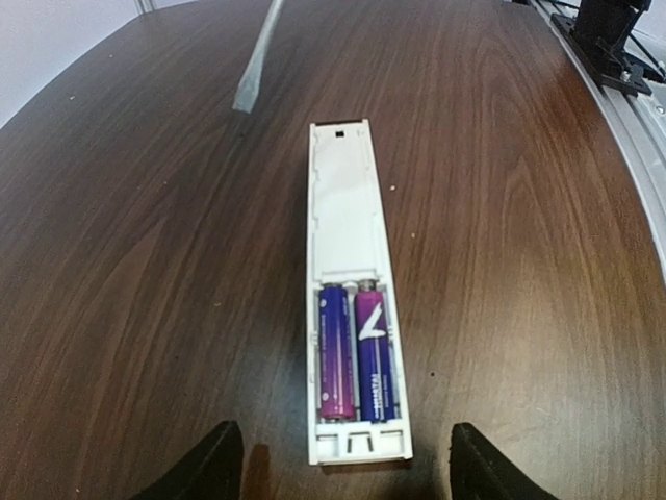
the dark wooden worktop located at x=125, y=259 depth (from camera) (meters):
0.158
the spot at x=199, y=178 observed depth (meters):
0.186
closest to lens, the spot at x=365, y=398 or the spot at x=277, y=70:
spot at x=365, y=398
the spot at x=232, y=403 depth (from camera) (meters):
0.118
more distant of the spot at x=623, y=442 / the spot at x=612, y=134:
spot at x=612, y=134
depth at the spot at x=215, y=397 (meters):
0.120
